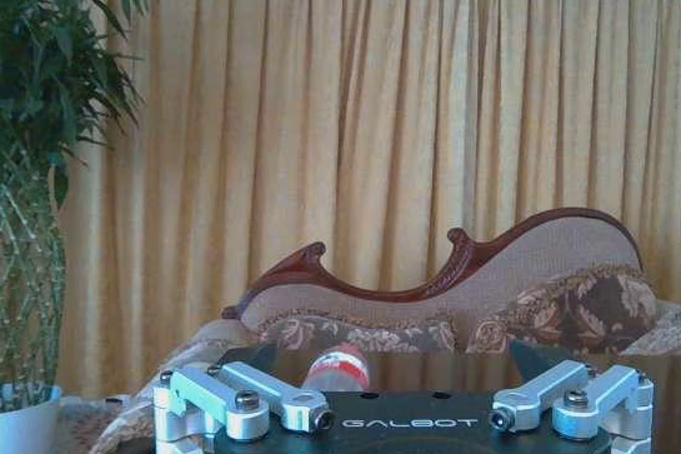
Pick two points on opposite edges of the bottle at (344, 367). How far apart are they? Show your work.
True size ≈ 6.0 cm
Edge pixels: (310, 367), (367, 367)
Apparent size = 367 - 310 = 57 px
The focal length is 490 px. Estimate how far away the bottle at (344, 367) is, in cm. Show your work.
Distance = focal length × true size / apparent size = 490 × 6.0 / 57 = 51.6 cm
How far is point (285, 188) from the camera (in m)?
2.424
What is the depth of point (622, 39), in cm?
259.4
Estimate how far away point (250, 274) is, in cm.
238.7
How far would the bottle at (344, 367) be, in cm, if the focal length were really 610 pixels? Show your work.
Distance = focal length × true size / apparent size = 610 × 6.0 / 57 = 64.2 cm
